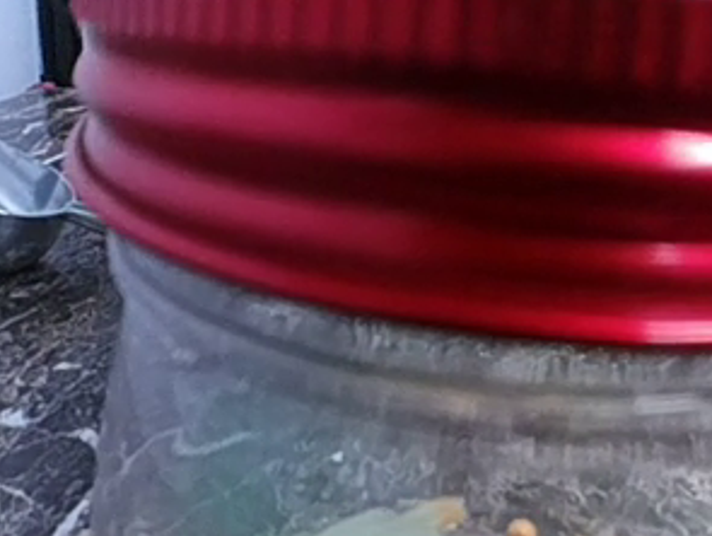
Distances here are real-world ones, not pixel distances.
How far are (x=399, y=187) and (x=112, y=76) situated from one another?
2.2cm

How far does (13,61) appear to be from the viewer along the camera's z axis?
0.678 meters

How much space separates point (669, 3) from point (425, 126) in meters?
0.014

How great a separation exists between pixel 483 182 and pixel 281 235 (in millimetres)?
12

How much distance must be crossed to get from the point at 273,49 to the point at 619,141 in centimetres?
1.9

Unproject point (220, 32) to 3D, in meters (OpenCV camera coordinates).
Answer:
(-0.008, -0.013, 0.045)

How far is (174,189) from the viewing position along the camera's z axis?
0.051 metres

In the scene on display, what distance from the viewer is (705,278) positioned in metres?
0.043

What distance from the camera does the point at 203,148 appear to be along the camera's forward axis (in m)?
0.048

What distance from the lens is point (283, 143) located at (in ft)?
0.148

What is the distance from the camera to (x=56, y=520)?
0.628ft

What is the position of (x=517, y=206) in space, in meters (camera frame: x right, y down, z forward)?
(0.008, -0.003, 0.043)

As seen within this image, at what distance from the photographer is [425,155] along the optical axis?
0.042 m

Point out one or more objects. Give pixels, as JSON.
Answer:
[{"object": "clear glass jar", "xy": [503, 462]}]

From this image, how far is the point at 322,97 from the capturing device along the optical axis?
0.143 feet
